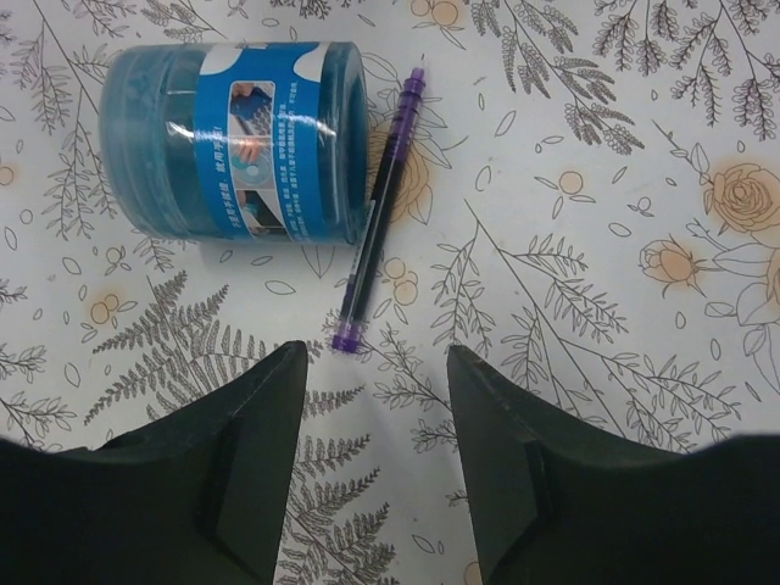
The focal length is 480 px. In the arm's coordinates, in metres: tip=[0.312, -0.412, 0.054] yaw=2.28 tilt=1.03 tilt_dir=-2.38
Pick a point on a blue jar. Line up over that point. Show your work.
Blue jar: pixel (232, 140)
Going straight down, the gripper lands at: (385, 357)
Gap right in the picture ≈ -0.037 m
Gap up in the picture ≈ 0.057 m
Picture right, in the arm's axes = (cos(yaw), sin(yaw)) = (cos(2.28), sin(2.28)) = (-0.651, 0.759)
Picture up, in the arm's axes = (-sin(yaw), cos(yaw)) = (-0.759, -0.651)
Move = gap right × picture right + gap up × picture up = -0.037 × (-0.651, 0.759) + 0.057 × (-0.759, -0.651) = (-0.019, -0.065) m
New position = tip + move = (0.312, -0.412) + (-0.019, -0.065) = (0.293, -0.477) m
Length of the move = √((-0.019)² + (-0.065)²) = 0.068 m
Lined up before moving (within 0.02 m)? 0.068 ≥ 0.02, so no
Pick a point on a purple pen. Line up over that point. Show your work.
Purple pen: pixel (396, 146)
Going straight down, the gripper lands at: (385, 357)
Gap right in the picture ≈ 0.004 m
Gap up in the picture ≈ 0.080 m
Picture right, in the arm's axes = (cos(yaw), sin(yaw)) = (cos(2.28), sin(2.28)) = (-0.651, 0.759)
Picture up, in the arm's axes = (-sin(yaw), cos(yaw)) = (-0.759, -0.651)
Move = gap right × picture right + gap up × picture up = 0.004 × (-0.651, 0.759) + 0.080 × (-0.759, -0.651) = (-0.063, -0.049) m
New position = tip + move = (0.312, -0.412) + (-0.063, -0.049) = (0.249, -0.461) m
Length of the move = √((-0.063)² + (-0.049)²) = 0.080 m
Lined up before moving (within 0.02 m)? 0.080 ≥ 0.02, so no
